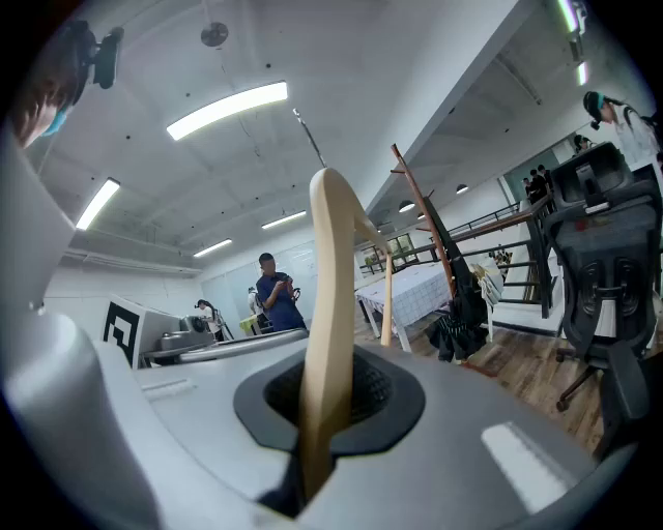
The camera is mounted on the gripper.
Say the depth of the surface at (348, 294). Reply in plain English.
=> It's 0.09 metres away.
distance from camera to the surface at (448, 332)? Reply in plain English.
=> Around 0.71 metres.
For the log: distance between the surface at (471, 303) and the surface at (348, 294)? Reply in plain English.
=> 0.89 metres or so.
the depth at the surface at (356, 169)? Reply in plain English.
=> Around 2.92 metres.
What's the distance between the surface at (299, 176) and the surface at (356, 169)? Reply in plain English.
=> My estimate is 1.53 metres.
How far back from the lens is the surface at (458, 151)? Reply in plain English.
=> Roughly 3.08 metres.
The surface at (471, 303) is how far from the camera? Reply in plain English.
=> About 0.62 metres from the camera.
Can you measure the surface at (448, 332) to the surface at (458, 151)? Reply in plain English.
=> That's roughly 4.98 metres.
